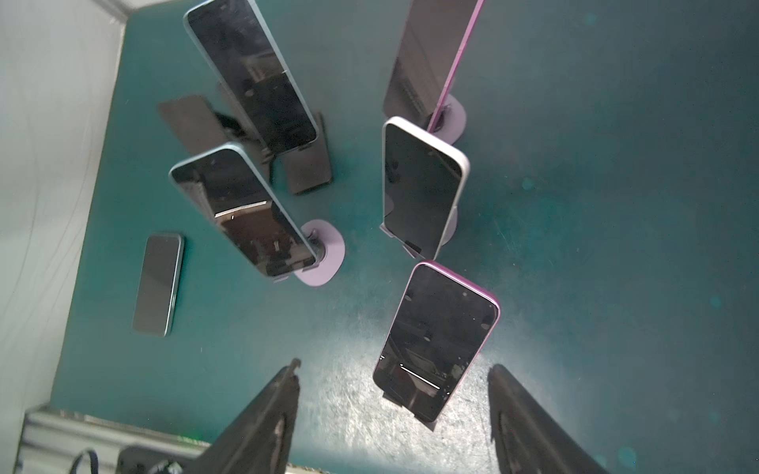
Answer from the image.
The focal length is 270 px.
Rejecting the object shown higher in the frame, which of the white-edged phone at <419, 189> or the pink-edged phone at <435, 341> would be chosen? Answer: the pink-edged phone
If the photo is cropped starting at the lower edge, would the white-edged phone at <419, 189> be removed before the pink-edged phone at <435, 341>? Answer: no
